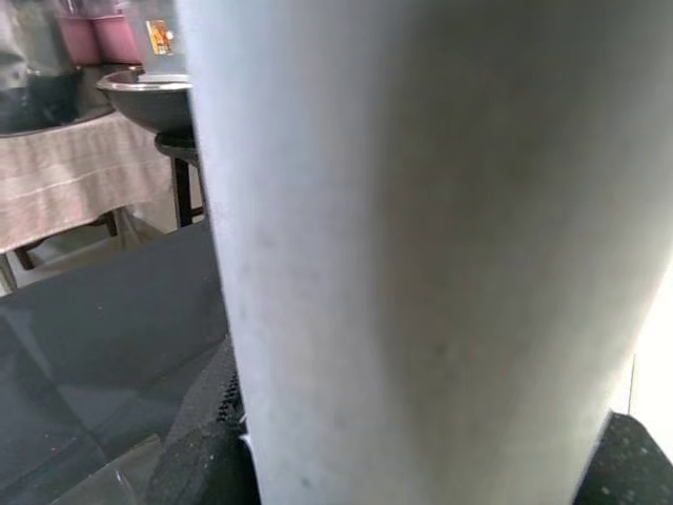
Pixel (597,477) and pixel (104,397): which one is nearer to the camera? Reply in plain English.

That would be pixel (597,477).

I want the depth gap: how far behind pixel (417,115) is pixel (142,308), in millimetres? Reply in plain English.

Roughly 280 millimeters.

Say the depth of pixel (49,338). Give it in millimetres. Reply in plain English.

Estimated at 302 millimeters.

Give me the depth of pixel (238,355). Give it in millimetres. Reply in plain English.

I'd say 62 millimeters.

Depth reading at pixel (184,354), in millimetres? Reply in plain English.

It's 274 millimeters away.

